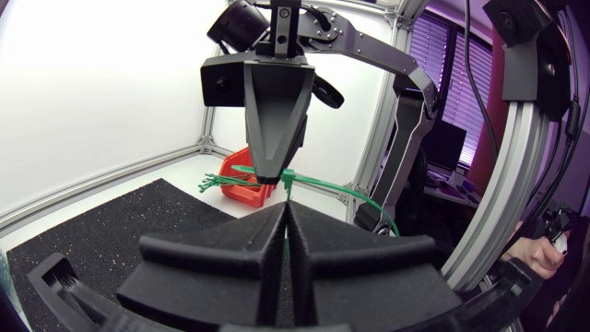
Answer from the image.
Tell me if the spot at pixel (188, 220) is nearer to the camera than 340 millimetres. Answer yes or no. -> No
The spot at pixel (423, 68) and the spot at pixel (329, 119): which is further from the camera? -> The spot at pixel (423, 68)
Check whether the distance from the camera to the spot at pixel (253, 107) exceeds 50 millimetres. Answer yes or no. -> Yes
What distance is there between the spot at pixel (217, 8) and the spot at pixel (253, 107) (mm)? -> 891 millimetres
